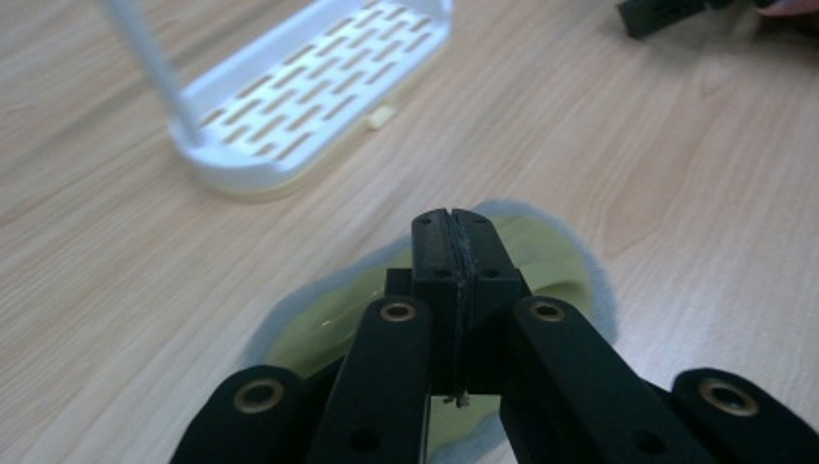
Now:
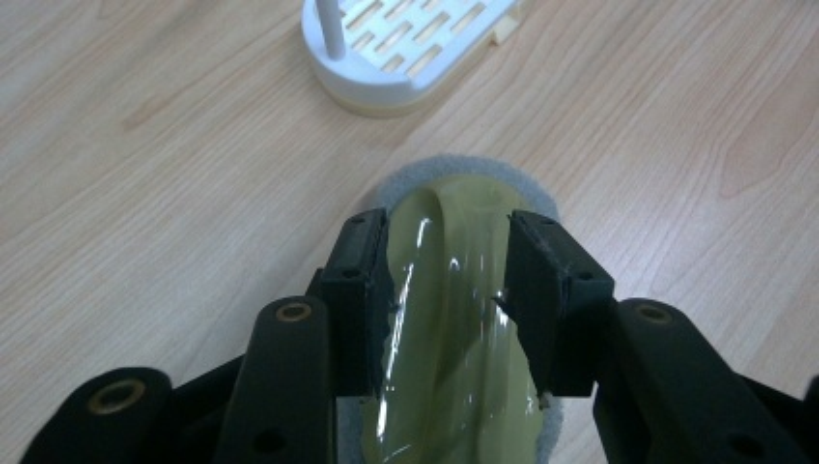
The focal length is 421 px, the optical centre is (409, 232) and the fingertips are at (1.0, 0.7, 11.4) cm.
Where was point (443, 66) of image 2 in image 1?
[311, 149]
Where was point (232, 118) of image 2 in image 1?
[107, 212]
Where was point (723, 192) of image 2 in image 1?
[608, 252]
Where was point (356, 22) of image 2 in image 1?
[235, 118]
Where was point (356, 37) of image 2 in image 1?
[231, 130]
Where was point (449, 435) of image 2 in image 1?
out of view
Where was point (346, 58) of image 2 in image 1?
[208, 146]
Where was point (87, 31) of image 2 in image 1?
out of view
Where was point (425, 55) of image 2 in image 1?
[297, 140]
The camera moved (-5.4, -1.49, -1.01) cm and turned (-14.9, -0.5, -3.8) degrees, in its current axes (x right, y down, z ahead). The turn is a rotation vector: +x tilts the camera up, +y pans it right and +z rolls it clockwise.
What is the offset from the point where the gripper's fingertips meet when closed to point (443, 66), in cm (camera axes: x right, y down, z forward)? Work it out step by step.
Match in image 1: (311, 149)
Lens distortion: small
Corrected for the turn = (311, 149) rotated by (14.9, 0.5, 3.8) degrees = (316, 19)
Disparity in x = 316 - 443 = -127 px
Pixels from centre = 316 - 409 = -93 px
Depth = (focal length * move right - pixels from centre * move ahead) / disparity = (421 * (-5.4) - (-93) * (-1.01)) / (-127) = (-2273.4 - 93.93) / (-127) = -2367.33 / (-127) = 18.6 cm
Right of the camera = (x - centre x) * depth / focal length = (443 - 409) * 18.6 / 421 = 1.5 cm
Down from the camera = (y - centre y) * depth / focal length = (66 - 232) * 18.6 / 421 = -7.3 cm
Offset = (right, down, depth) - fingertips = (1.5, -7.3, 18.6) - (1.0, 0.7, 11.4) = (0.5, -8.0, 7.2) cm
Would closing now pinch that exact spot? no
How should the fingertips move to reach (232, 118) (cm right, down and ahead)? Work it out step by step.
Match in image 1: (107, 212)
Lens distortion: small
Corrected for the turn = (107, 212) rotated by (14.9, 0.5, 3.8) degrees = (102, 77)
Disparity in x = 102 - 232 = -130 px
Pixels from centre = 102 - 409 = -307 px
Depth = (focal length * move right - pixels from centre * move ahead) / disparity = (421 * (-5.4) - (-307) * (-1.01)) / (-130) = (-2273.4 - 310.07) / (-130) = -2583.47 / (-130) = 19.9 cm
Right of the camera = (x - centre x) * depth / focal length = (232 - 409) * 19.9 / 421 = -8.4 cm
Down from the camera = (y - centre y) * depth / focal length = (118 - 232) * 19.9 / 421 = -5.4 cm
Offset = (right, down, depth) - fingertips = (-8.4, -5.4, 19.9) - (1.0, 0.7, 11.4) = (-9.4, -6.1, 8.5) cm
Would closing now pinch that exact spot? no
